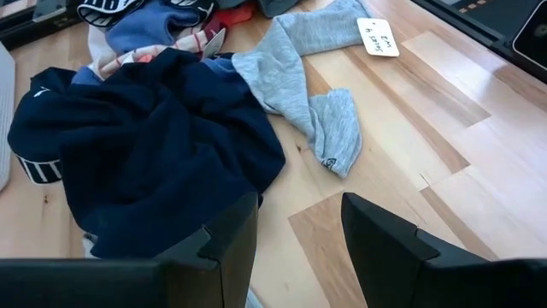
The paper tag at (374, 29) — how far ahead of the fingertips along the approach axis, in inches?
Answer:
about 8 in
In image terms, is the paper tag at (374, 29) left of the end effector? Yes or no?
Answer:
no
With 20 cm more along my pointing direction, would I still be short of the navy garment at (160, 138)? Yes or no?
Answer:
no
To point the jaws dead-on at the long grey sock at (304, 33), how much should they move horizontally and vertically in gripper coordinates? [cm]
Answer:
right: 2 cm, then up: 8 cm
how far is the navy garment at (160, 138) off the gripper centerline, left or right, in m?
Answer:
left: 0.09 m
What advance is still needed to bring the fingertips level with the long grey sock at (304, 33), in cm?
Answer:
about 21 cm
